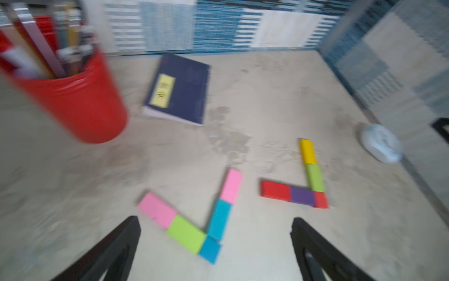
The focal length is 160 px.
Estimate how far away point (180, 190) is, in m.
0.293
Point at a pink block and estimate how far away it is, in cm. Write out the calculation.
Location: (153, 207)
Edges: (142, 199), (172, 221)
Span in pixels = √((172 - 142)² + (221 - 199)²) = 37 px
Physical span ≈ 6.0 cm
Depth = focal length × physical span / span in pixels = 160 × 6.0 / 37 = 25.9 cm
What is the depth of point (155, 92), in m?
0.346
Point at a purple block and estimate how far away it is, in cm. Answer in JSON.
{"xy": [303, 196], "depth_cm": 33.4}
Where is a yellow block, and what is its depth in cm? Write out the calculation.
Location: (306, 144)
Edges: (305, 139), (310, 163)
Span in pixels = √((310 - 305)² + (163 - 139)²) = 25 px
Physical span ≈ 6.0 cm
Depth = focal length × physical span / span in pixels = 160 × 6.0 / 25 = 38.4 cm
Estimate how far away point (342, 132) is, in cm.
47.0
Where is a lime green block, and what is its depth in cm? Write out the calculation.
Location: (183, 231)
Edges: (171, 223), (202, 245)
Span in pixels = √((202 - 171)² + (245 - 223)²) = 38 px
Physical span ≈ 5.9 cm
Depth = focal length × physical span / span in pixels = 160 × 5.9 / 38 = 24.8 cm
